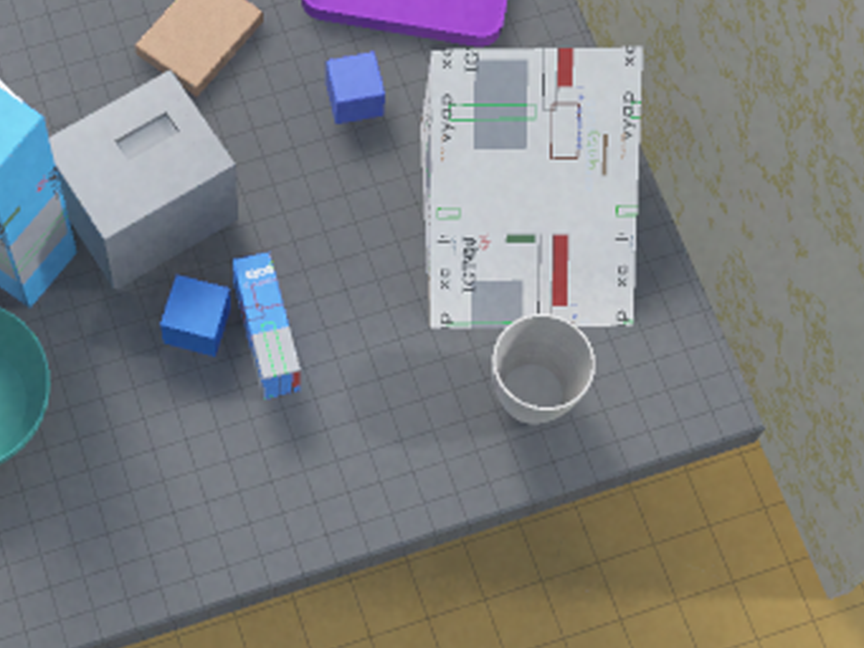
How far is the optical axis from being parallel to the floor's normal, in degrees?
21
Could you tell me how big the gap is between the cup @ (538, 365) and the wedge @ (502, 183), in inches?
0.9
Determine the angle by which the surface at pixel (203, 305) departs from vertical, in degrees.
90
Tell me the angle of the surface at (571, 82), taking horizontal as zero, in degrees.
37
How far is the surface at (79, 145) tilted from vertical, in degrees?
90
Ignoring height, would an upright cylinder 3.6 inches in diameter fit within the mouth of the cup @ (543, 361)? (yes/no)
No
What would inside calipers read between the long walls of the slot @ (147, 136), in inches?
0.6
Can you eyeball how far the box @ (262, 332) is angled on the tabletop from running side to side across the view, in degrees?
75
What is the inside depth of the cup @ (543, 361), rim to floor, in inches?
2.1
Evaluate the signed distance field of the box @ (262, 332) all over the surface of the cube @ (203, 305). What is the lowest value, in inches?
0.2
